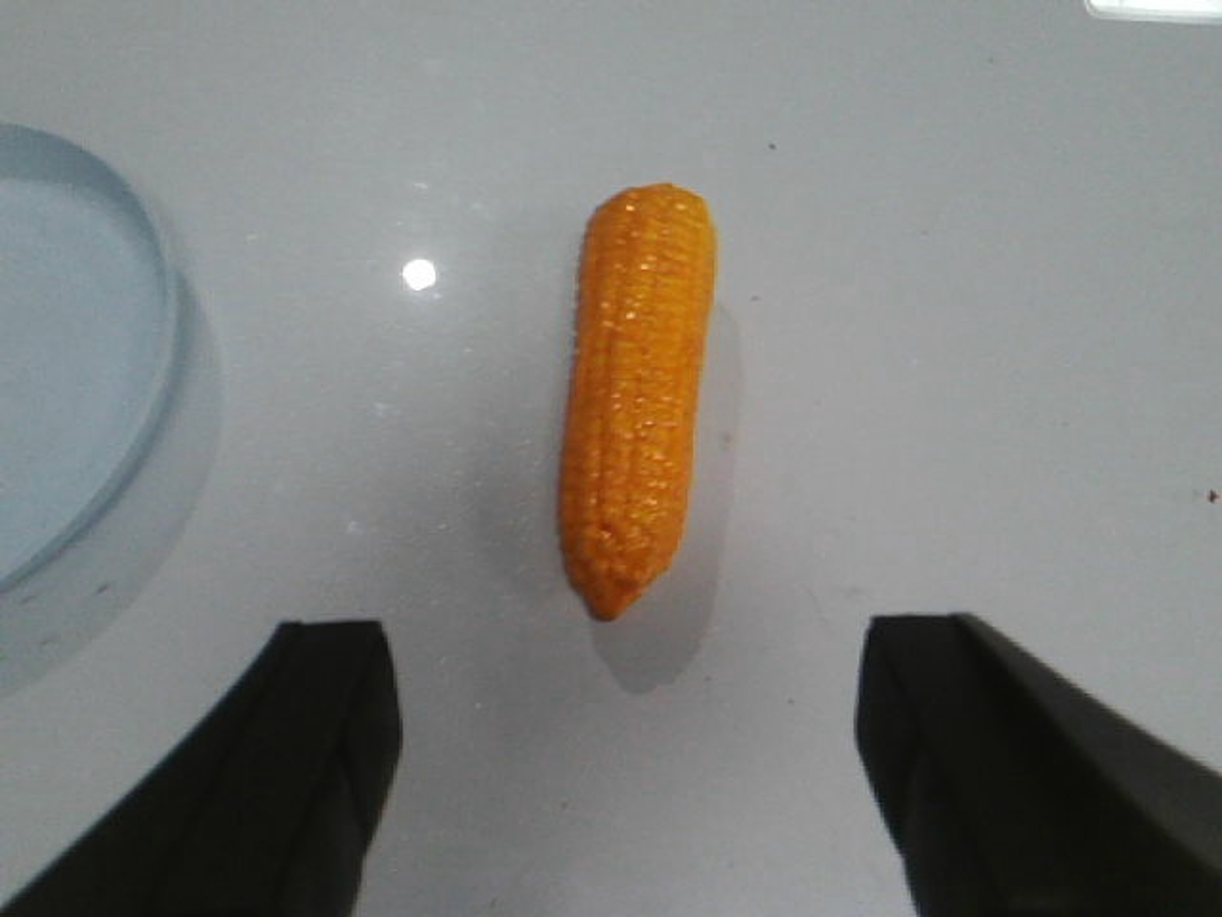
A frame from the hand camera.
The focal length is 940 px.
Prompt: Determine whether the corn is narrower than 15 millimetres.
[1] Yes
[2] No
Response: 2

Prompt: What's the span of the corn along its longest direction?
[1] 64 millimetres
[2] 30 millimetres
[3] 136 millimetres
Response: 3

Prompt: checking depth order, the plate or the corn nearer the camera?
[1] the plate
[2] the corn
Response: 2

